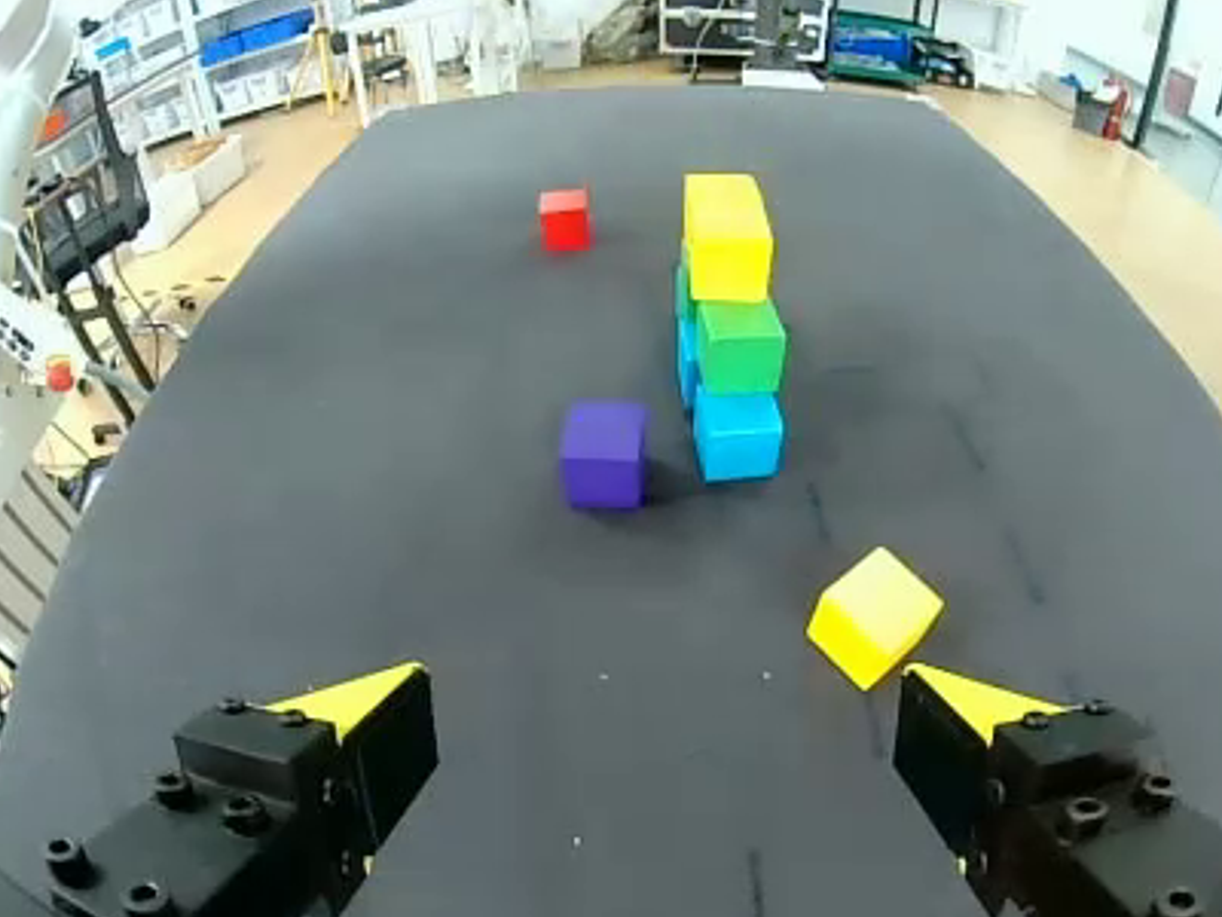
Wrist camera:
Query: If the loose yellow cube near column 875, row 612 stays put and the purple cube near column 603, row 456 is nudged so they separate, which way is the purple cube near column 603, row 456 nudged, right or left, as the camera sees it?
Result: left
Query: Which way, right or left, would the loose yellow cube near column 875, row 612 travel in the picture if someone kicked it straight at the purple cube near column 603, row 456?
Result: left
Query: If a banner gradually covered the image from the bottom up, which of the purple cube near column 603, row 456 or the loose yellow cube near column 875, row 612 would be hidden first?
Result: the loose yellow cube
